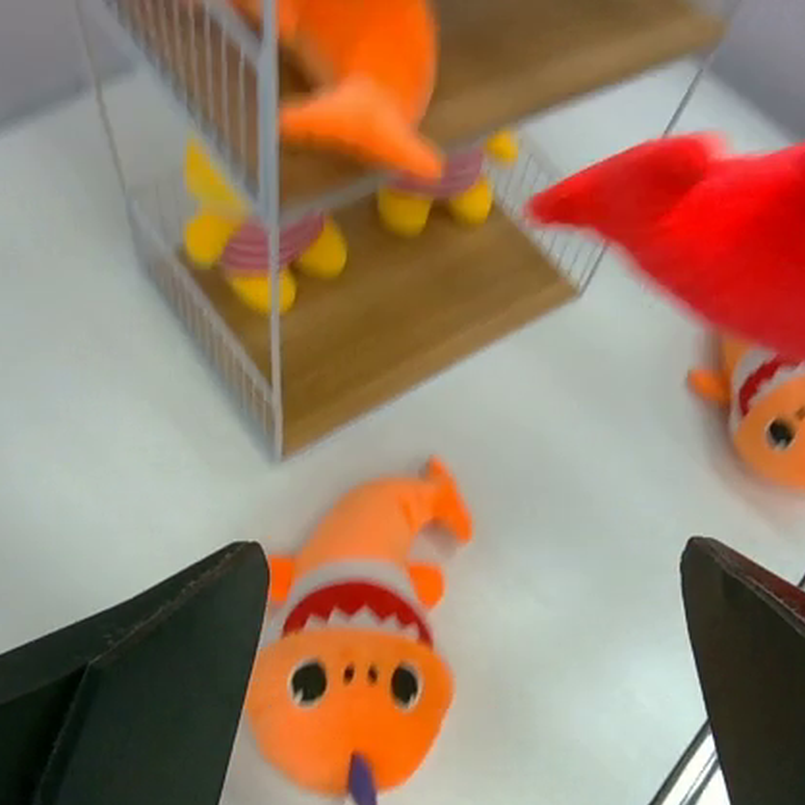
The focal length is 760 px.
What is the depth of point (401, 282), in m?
0.604
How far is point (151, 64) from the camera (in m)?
0.340
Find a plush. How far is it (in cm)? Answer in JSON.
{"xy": [368, 52], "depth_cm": 29.3}
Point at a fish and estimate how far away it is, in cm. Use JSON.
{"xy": [351, 682], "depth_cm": 38.6}
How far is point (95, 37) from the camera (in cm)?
65.3
